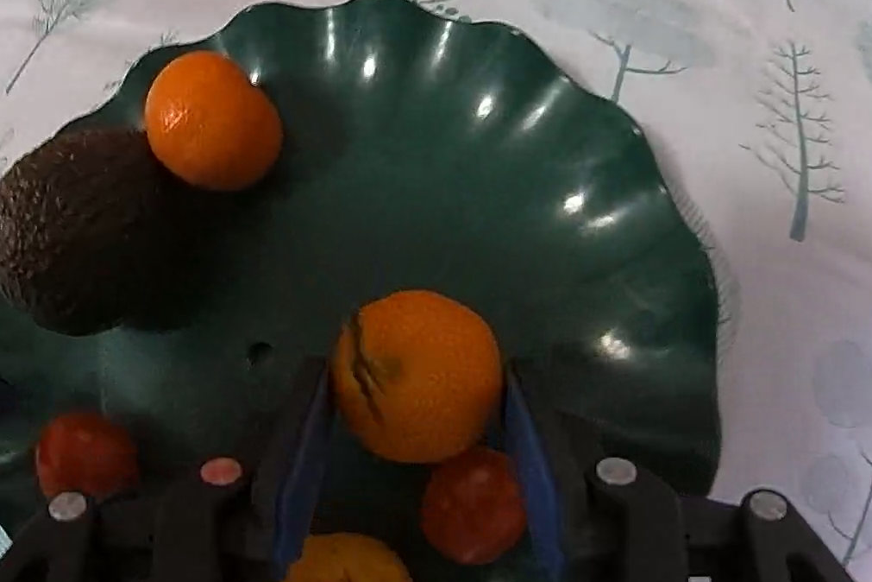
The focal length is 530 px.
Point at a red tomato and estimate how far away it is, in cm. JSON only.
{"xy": [86, 456], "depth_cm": 11.8}
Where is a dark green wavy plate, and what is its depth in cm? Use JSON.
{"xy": [500, 156], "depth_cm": 15.2}
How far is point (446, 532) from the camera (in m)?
0.107
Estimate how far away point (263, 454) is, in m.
0.083
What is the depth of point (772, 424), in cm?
12.4
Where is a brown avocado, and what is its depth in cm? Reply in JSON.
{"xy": [86, 227], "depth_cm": 12.0}
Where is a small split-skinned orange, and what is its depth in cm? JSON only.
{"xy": [418, 386], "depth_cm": 10.5}
